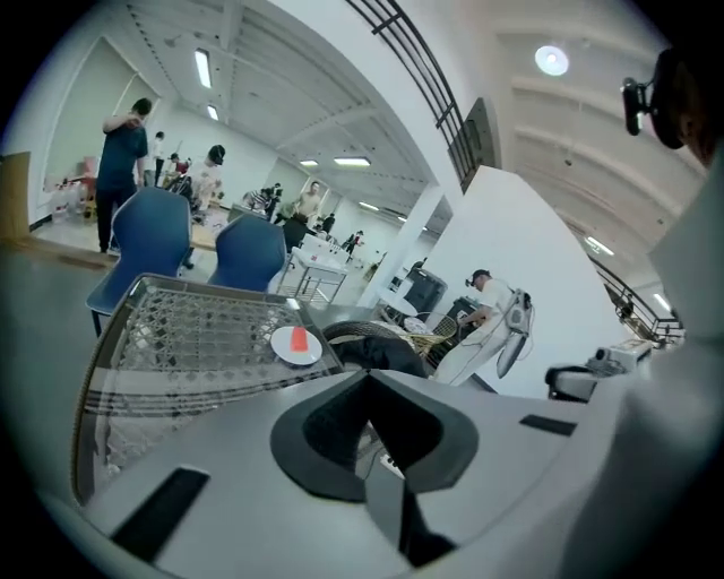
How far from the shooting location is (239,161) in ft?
12.137

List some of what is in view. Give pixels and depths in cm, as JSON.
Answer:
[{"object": "slice", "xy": [300, 338], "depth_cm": 47.0}]

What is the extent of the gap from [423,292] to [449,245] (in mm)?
1279

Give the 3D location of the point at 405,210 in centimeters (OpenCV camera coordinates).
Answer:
(133.5, -248.6, 525.3)

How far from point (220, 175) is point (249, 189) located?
100.4cm

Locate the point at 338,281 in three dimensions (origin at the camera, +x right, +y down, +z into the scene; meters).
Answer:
(-0.358, -0.077, 2.333)

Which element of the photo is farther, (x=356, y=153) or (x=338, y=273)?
(x=356, y=153)

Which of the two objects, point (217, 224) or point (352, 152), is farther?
point (352, 152)

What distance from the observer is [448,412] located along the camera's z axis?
52 millimetres

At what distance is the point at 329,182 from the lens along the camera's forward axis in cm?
547.5

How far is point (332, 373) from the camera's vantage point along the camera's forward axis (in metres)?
0.464

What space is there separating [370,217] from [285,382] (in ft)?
21.804

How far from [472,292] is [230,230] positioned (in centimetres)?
328.0

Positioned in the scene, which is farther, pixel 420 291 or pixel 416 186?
pixel 416 186

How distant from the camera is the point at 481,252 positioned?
2.687 m

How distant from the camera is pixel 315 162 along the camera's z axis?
4242 mm

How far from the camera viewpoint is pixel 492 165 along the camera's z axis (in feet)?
12.704

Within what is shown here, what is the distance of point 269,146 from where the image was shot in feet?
13.219
